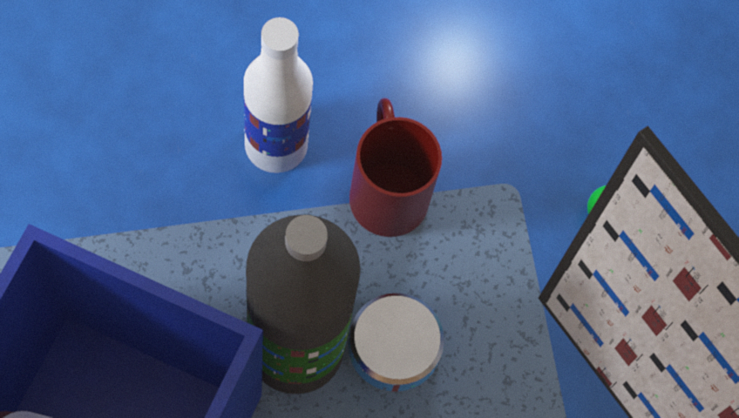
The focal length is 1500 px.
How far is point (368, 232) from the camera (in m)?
1.415
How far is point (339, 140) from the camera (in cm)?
144.6
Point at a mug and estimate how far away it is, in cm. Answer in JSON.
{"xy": [396, 170], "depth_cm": 143.4}
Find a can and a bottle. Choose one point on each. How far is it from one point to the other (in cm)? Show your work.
Can: at (396, 341), depth ≈ 134.4 cm
Bottle: at (301, 300), depth ≈ 112.2 cm
Difference in the image plane ≈ 9.0 cm
Depth difference = 134.4 − 112.2 = 22.2 cm
Straight-line distance = √(difference in the image plane² + depth difference²) = √(9.0² + 22.2²) = 24.0 cm
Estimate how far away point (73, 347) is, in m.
1.354
